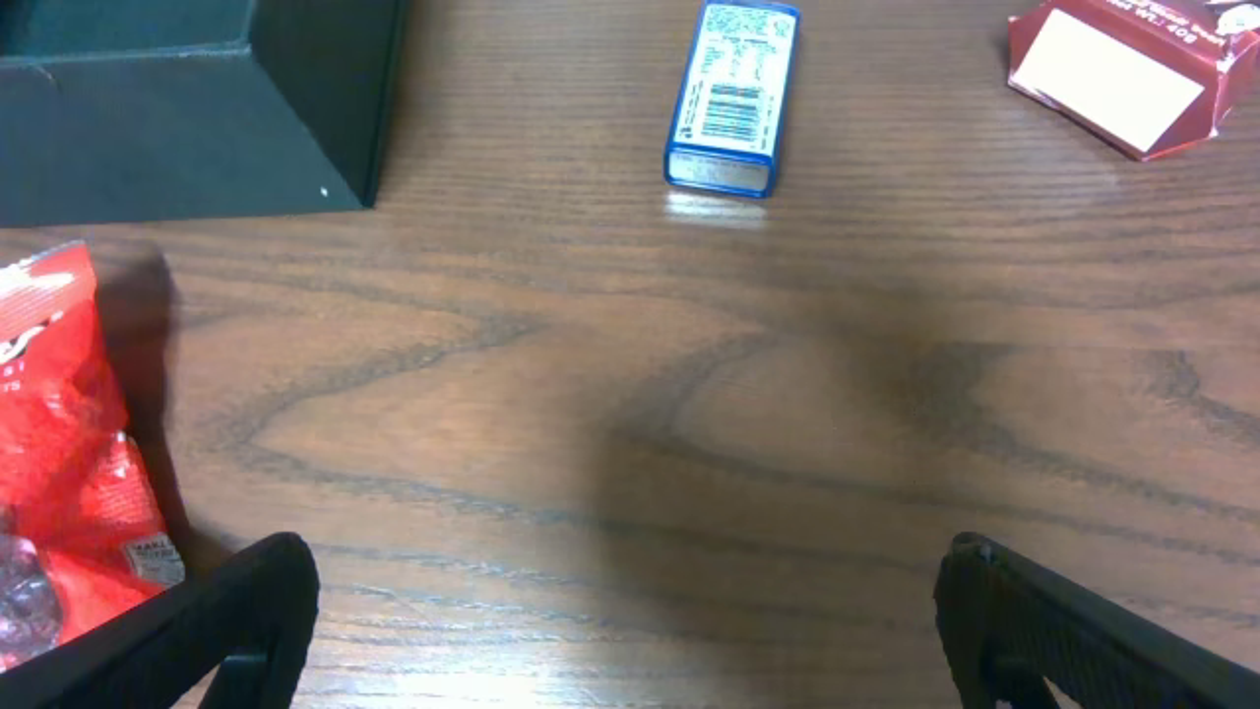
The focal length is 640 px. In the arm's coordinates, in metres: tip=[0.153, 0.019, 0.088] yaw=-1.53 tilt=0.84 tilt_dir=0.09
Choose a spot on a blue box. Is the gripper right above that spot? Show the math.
Blue box: at (733, 99)
Going straight down, the gripper lands at: (642, 607)
Offset right in the picture: about 0.034 m
Offset up in the picture: about 0.169 m
Picture right, in the arm's axes = (cos(yaw), sin(yaw)) = (cos(-1.53), sin(-1.53)) = (0.041, -0.999)
Picture up, in the arm's axes = (-sin(yaw), cos(yaw)) = (0.999, 0.041)
Move = offset right * picture right + offset up * picture up = 0.034 * (0.041, -0.999) + 0.169 * (0.999, 0.041) = (0.170, -0.027) m
Goal = tip + move = (0.153, 0.019) + (0.170, -0.027) = (0.323, -0.008) m
Distance to move = sqrt(0.170^2 + (-0.027)^2) = 0.172 m
Lined up (within 0.02 m)? 0.172 >= 0.02, so no
